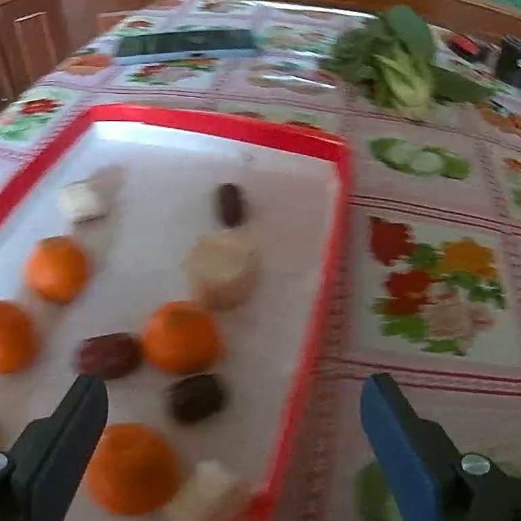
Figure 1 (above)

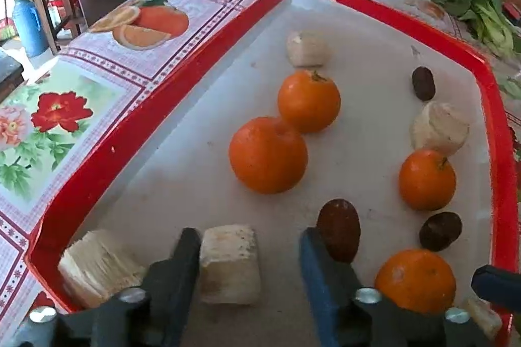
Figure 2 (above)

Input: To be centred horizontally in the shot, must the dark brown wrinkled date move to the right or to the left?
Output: Left.
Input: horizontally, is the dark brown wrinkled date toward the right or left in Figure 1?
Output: Left.
